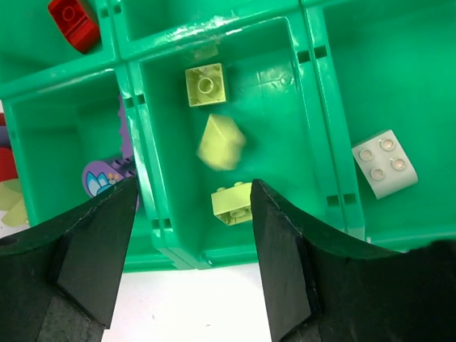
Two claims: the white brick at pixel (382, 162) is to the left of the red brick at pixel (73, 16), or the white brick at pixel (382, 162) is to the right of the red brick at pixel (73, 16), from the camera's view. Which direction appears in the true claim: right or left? right
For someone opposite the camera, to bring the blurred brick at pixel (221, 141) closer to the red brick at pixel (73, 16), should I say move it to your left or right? right
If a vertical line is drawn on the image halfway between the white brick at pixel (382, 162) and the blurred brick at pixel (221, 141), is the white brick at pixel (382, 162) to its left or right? right
